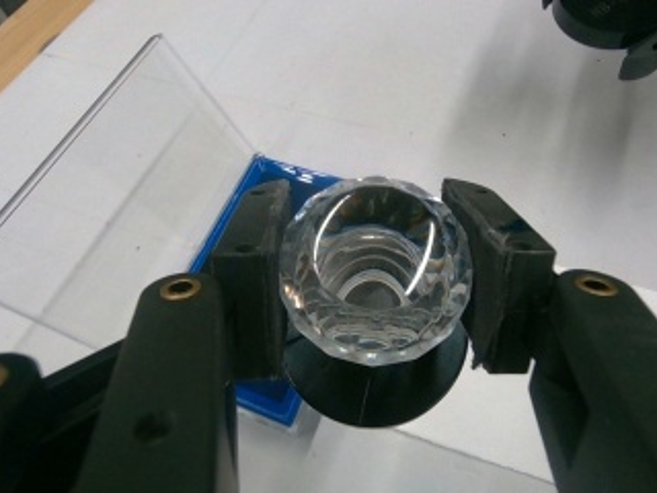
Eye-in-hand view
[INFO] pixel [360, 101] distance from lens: 30.4 centimetres
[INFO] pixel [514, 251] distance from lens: 7.7 centimetres
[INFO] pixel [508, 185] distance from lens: 26.0 centimetres
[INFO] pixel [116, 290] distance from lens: 25.4 centimetres
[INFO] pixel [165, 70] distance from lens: 22.0 centimetres
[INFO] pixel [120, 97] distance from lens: 20.3 centimetres
